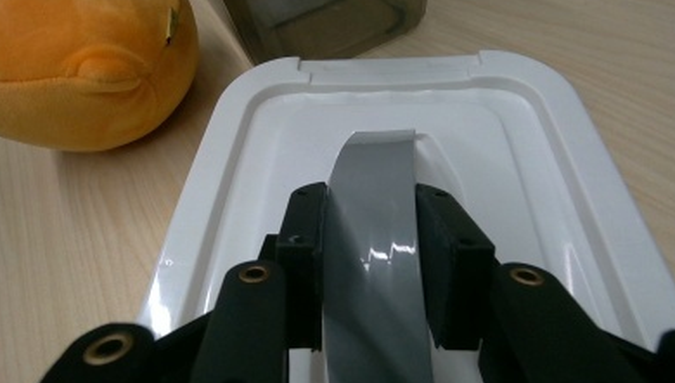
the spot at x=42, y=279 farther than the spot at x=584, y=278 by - 0.06 meters
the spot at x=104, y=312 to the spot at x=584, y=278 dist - 0.20 meters
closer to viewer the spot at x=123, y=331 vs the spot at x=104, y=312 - the spot at x=123, y=331
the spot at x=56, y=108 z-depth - 0.17 meters
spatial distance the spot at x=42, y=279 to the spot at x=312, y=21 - 0.20 meters
